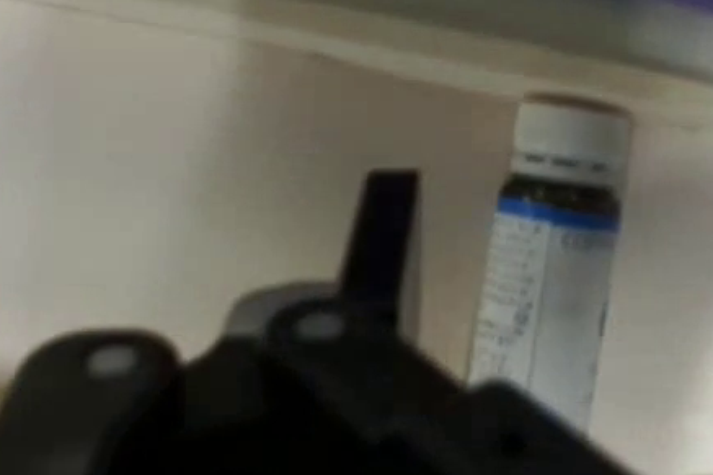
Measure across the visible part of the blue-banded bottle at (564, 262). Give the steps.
True size ~ 2.4 cm
Endpoints: (486, 250), (611, 270)
Size in pixels = sqrt((611 - 486)**2 + (270 - 250)**2) = 127 px
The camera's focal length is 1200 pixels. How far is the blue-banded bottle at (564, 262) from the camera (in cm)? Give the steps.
Depth = focal length * true size / size in pixels = 1200 * 2.4 / 127 = 22.7 cm
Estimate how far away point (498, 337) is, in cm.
22.1
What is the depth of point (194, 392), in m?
0.114
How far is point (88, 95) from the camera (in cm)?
23.9
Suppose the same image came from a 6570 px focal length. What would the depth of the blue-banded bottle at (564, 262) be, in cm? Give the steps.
Depth = focal length * true size / size in pixels = 6570 * 2.4 / 127 = 124.2 cm
